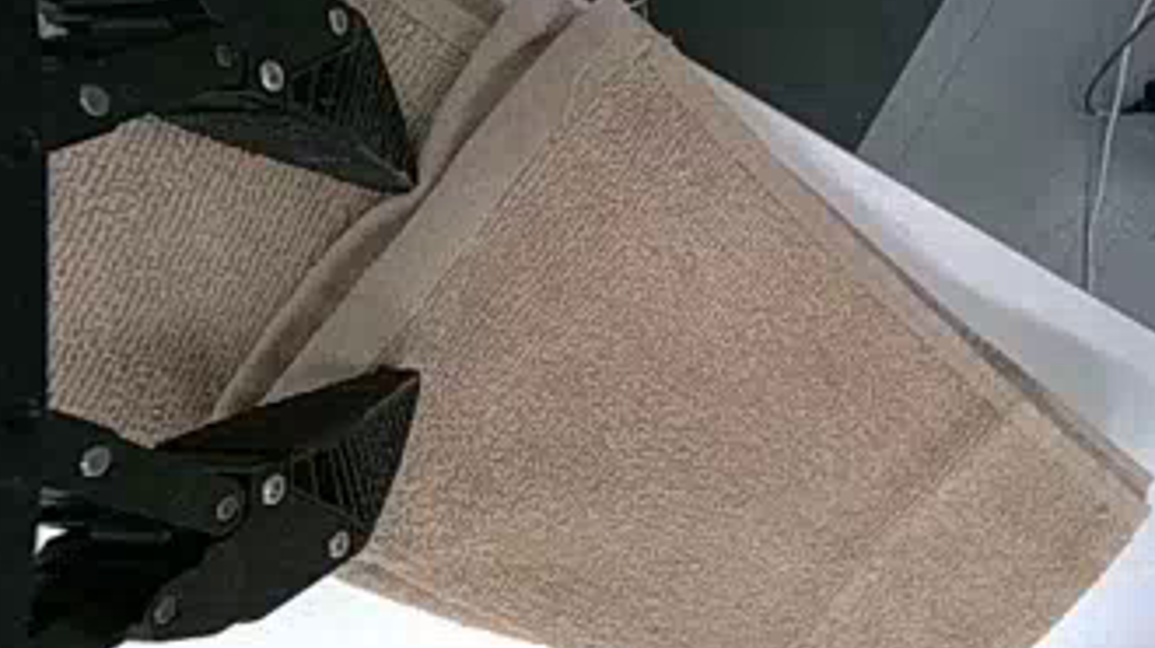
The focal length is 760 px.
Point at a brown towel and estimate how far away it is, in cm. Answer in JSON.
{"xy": [747, 492], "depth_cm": 25.8}
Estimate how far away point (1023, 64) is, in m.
1.17
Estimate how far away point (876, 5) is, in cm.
72.2
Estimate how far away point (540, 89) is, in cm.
19.5
